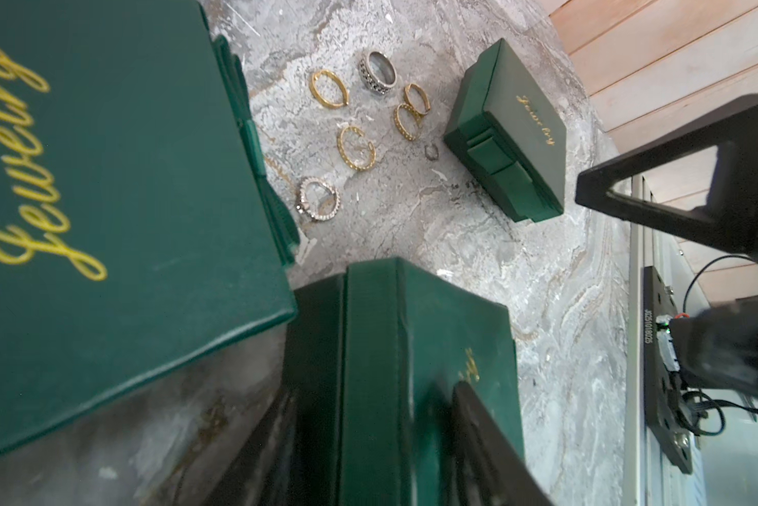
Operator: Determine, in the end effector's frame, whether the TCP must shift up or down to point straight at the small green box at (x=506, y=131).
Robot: up
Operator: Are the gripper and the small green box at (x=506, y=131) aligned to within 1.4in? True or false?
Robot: false
